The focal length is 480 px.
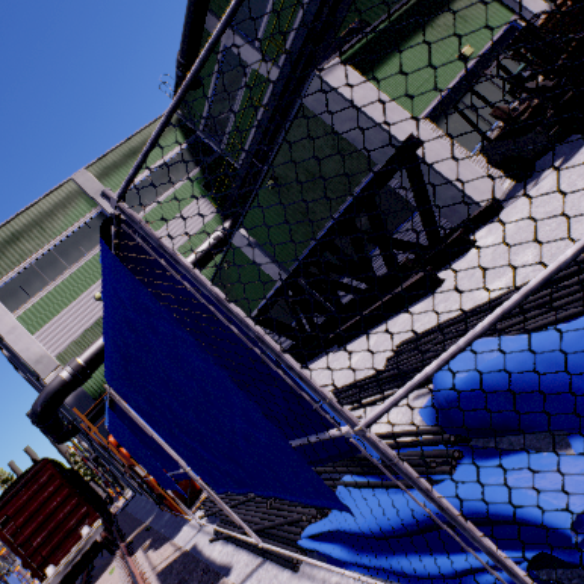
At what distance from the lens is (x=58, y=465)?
24.0m

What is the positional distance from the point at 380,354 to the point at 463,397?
568cm

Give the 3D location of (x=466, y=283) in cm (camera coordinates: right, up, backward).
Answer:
(295, 20, -885)

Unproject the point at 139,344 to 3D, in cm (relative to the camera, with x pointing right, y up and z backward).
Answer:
(-110, -36, -342)

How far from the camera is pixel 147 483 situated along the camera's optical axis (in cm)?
1568

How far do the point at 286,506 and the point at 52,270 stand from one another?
20427 mm

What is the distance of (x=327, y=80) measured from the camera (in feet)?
36.4

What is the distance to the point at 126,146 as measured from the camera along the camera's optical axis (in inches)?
1061

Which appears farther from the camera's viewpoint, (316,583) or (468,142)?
(468,142)

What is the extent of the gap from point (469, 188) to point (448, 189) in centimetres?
44

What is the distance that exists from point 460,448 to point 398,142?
7897mm

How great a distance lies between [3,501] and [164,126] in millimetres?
22609

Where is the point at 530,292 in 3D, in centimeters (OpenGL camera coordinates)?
(86, 1, -193)

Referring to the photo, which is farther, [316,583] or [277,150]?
[277,150]

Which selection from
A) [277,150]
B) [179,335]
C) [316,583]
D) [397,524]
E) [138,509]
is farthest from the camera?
[138,509]

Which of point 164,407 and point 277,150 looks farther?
point 277,150

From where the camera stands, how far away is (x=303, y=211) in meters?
15.2

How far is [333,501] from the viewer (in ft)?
8.98

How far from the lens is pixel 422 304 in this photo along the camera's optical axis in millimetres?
10236

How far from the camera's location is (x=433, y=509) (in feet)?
12.2

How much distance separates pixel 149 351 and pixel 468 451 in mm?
3110

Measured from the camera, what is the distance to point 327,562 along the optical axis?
18.3 ft

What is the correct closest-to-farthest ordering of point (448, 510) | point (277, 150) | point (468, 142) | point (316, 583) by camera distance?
point (448, 510), point (316, 583), point (468, 142), point (277, 150)
